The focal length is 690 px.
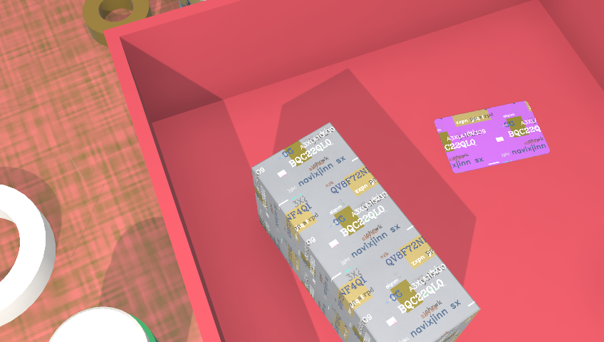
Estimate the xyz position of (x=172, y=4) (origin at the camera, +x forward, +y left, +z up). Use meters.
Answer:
(0.659, 0.125, 0.160)

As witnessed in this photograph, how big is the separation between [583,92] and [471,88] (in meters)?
0.099

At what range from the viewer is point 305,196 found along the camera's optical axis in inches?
17.99

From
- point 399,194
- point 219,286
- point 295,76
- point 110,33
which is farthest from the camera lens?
point 295,76

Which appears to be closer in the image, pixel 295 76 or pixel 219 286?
pixel 219 286

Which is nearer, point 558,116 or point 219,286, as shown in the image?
point 219,286

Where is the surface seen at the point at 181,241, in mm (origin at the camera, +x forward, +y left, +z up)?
(418, 73, -43)

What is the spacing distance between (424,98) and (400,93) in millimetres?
22

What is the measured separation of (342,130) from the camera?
0.590m

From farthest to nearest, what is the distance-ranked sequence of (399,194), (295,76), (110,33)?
(295,76) → (399,194) → (110,33)

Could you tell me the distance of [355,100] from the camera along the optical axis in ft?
1.982

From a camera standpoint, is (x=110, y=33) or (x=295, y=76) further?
(x=295, y=76)

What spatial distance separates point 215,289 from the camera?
1.722 ft

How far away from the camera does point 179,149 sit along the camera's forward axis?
0.582 m

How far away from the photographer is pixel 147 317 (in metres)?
0.518

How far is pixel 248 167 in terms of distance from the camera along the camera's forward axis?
0.573m

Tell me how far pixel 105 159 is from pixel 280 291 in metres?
0.190

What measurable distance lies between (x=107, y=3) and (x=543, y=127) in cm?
41.1

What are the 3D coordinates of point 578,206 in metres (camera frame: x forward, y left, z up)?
(0.556, -0.223, -0.029)

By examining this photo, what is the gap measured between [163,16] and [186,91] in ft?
0.291

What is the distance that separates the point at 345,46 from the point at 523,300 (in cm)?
25.9

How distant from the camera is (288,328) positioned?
0.511 m

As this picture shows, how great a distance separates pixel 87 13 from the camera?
2.066 feet
